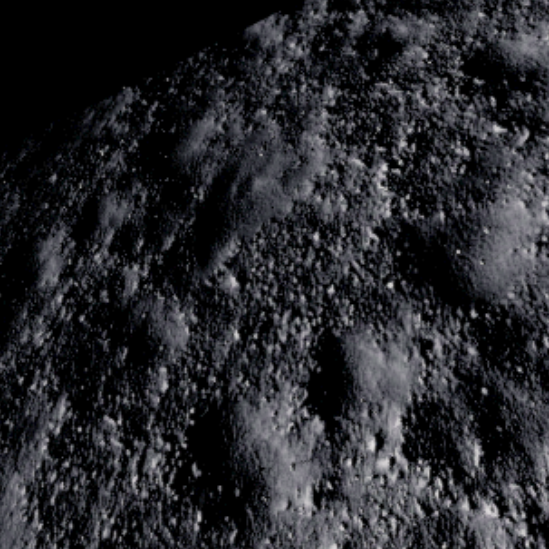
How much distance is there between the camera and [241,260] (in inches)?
216

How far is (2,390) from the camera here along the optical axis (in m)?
6.14

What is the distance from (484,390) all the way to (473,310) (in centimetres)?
58

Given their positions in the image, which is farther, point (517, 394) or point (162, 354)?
point (162, 354)

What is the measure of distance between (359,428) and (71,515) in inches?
95.1

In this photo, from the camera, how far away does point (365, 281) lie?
15.1ft

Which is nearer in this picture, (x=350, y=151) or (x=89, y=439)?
(x=89, y=439)

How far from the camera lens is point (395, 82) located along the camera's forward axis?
5.77 m

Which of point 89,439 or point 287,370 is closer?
point 287,370

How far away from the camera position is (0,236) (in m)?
7.90

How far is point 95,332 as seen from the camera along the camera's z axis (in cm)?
593

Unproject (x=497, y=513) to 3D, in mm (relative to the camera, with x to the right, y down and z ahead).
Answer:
(1238, 1294, 3249)

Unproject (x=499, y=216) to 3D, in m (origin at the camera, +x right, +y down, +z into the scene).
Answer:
(1.72, -0.45, 4.26)

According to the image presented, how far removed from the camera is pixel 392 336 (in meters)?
4.21

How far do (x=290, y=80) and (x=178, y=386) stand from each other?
3826 millimetres

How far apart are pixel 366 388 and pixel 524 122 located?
8.46 feet

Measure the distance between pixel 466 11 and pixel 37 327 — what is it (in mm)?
5673

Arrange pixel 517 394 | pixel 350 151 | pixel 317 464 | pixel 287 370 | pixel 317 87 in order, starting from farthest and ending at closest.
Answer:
1. pixel 317 87
2. pixel 350 151
3. pixel 287 370
4. pixel 317 464
5. pixel 517 394

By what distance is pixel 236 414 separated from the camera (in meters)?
4.57

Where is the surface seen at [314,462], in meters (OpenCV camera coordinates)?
(0.29, 1.23, 4.03)

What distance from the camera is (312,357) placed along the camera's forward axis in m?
4.48

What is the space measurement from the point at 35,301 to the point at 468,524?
516 cm

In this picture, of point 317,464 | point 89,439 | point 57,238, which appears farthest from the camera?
point 57,238
